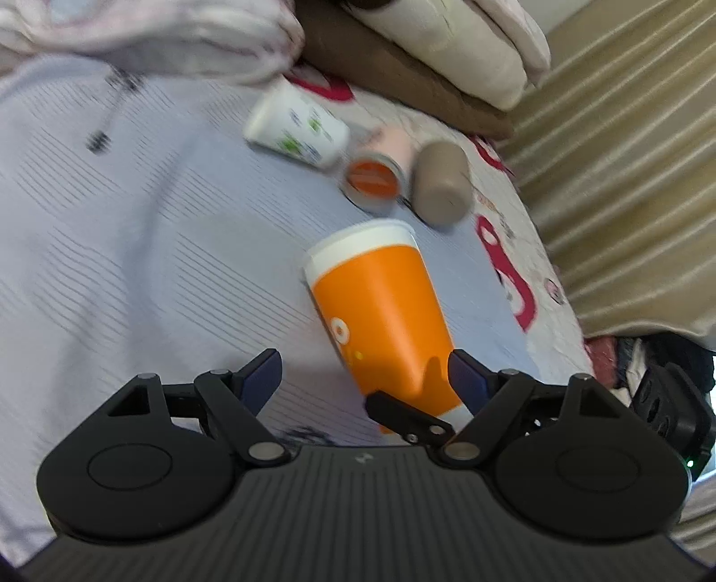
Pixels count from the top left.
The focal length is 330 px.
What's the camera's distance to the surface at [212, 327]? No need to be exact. approx. 19 cm
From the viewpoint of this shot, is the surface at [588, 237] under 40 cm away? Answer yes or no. no
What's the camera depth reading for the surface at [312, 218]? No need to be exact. approx. 29 cm
